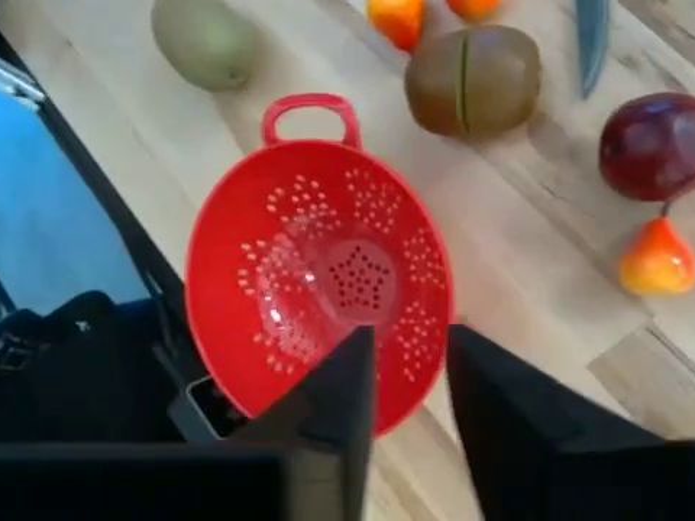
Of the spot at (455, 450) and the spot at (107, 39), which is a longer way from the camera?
spot at (107, 39)
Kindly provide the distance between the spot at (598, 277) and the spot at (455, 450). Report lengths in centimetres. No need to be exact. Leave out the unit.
14
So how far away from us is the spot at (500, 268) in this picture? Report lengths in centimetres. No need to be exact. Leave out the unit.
26
